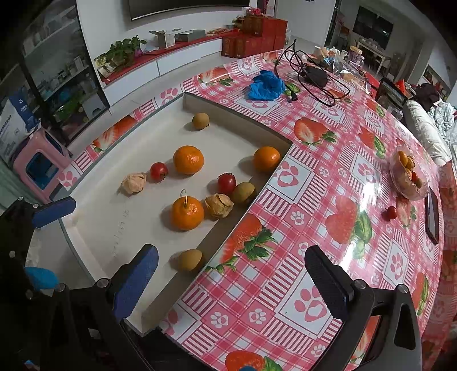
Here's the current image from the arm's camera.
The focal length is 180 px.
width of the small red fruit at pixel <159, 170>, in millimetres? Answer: 24 millimetres
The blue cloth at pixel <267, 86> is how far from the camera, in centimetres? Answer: The depth is 32.6 centimetres.
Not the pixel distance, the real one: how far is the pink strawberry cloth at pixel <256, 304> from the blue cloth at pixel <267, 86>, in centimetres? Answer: Looks like 39.3 centimetres.
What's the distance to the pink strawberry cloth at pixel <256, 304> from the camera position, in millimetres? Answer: It's 158 millimetres away.
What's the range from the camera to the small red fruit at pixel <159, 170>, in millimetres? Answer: That's 202 millimetres.
